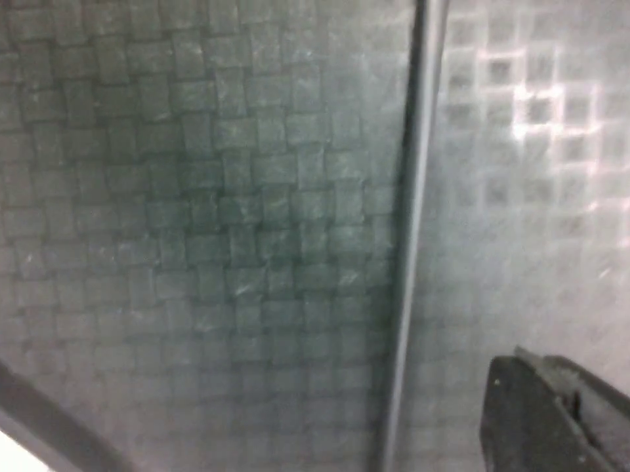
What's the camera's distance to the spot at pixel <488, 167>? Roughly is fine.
Somewhere near 17cm.
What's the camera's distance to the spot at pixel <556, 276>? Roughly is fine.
Somewhere near 18cm.
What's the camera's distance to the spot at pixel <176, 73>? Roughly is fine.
Somewhere near 17cm.
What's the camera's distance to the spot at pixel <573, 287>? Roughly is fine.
Somewhere near 18cm.
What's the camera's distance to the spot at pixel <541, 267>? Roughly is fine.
Somewhere near 18cm.
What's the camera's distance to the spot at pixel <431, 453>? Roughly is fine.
Somewhere near 19cm.
